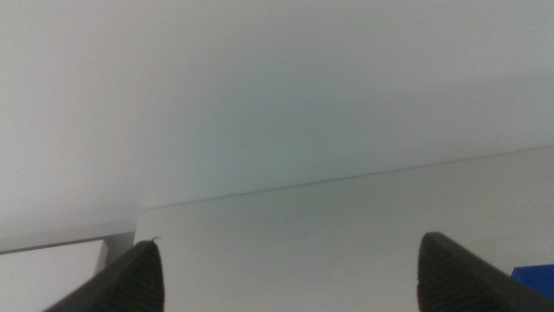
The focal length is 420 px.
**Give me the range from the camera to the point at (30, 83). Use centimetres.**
59.4

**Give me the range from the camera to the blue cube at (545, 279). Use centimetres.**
43.3

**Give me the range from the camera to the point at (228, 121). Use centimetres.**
67.3

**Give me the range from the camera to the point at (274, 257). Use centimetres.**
66.8

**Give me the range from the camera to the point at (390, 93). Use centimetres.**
67.6

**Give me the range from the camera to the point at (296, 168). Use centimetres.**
75.5

